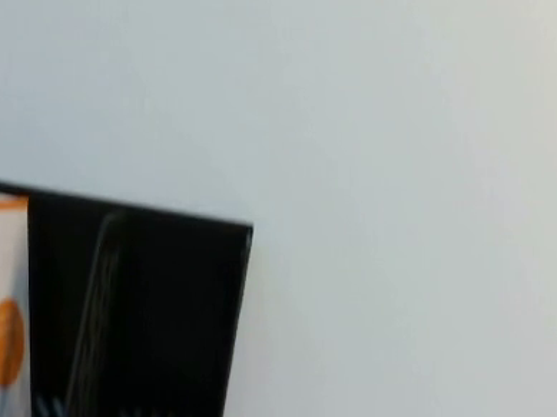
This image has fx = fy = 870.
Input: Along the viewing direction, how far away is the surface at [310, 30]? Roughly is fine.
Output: Around 0.59 m.
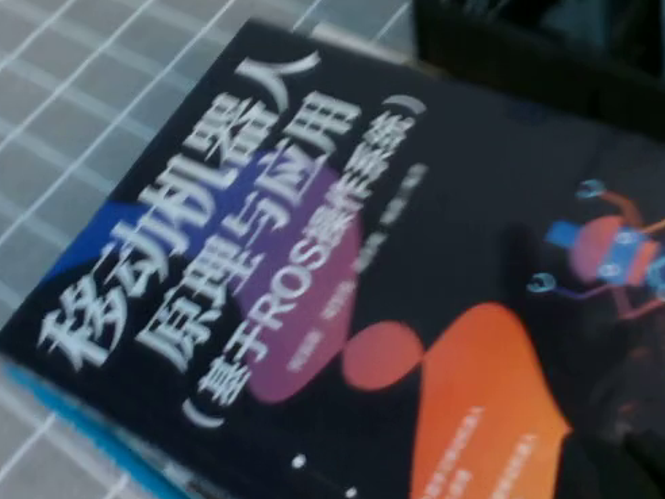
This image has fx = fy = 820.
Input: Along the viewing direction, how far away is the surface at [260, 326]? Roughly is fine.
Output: Around 0.27 m.
